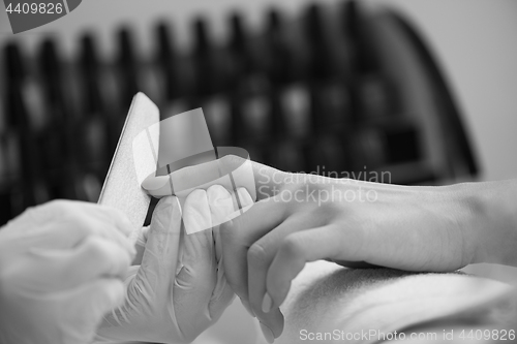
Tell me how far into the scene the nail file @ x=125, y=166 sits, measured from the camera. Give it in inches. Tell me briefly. The distance between the lens and the nail file @ x=125, y=166 is 14.3 in.
